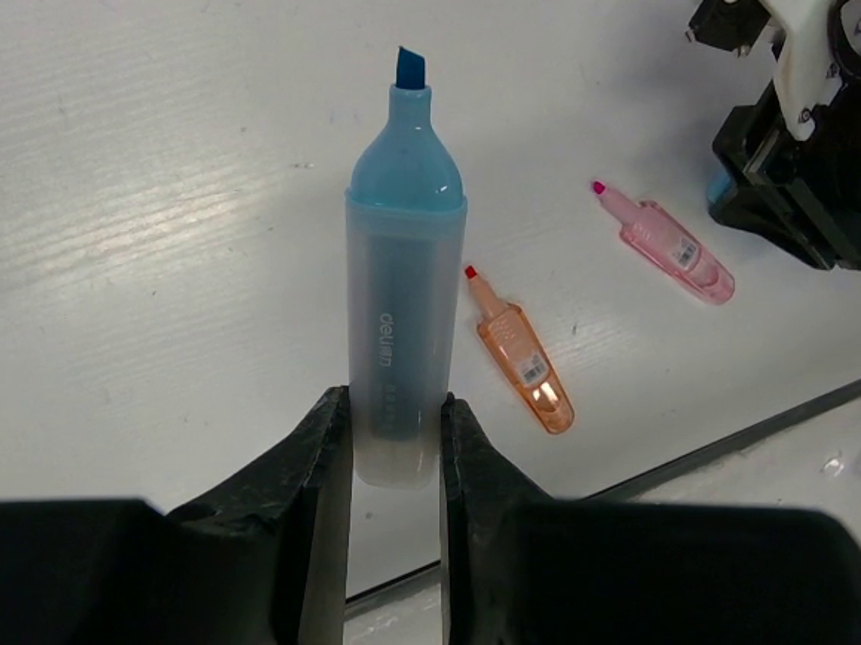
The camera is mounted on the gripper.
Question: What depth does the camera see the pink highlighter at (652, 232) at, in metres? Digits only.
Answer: 0.328

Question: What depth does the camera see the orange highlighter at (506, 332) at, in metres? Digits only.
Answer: 0.319

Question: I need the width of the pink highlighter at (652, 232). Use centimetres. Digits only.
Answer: 2.6

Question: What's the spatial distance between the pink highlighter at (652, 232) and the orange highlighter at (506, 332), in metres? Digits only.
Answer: 0.102

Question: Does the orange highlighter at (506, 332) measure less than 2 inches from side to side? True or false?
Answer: true

